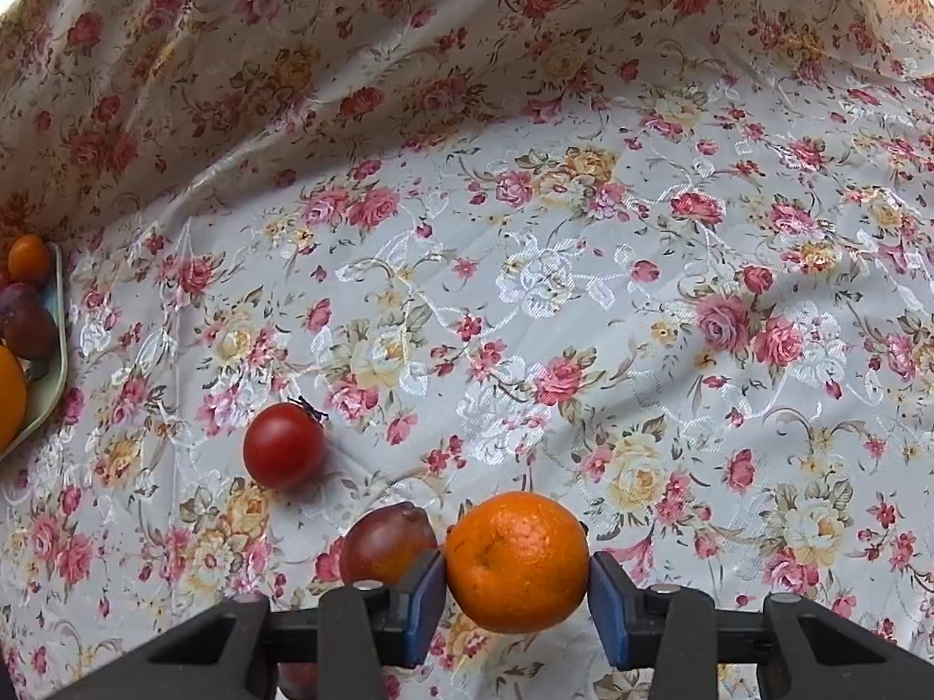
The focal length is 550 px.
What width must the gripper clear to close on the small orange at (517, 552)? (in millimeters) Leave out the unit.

33

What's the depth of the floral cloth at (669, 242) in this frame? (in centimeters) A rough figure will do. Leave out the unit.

25

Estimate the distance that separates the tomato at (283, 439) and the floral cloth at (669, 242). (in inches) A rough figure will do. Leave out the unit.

8

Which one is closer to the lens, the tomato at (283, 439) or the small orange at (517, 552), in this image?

small orange

